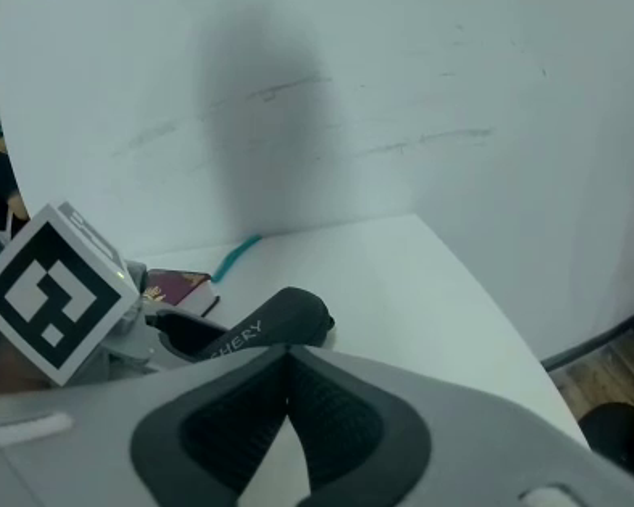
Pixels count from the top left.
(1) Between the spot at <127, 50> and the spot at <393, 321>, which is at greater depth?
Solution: The spot at <127, 50> is further.
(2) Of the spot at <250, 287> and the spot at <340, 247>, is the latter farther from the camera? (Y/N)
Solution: Y
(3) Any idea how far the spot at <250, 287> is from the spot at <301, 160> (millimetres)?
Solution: Around 248 mm, point to point.
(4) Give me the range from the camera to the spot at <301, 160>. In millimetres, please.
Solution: Looks like 431 mm.
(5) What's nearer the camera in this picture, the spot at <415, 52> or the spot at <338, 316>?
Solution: The spot at <338, 316> is in front.
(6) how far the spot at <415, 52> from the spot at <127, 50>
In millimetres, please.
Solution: approx 573 mm
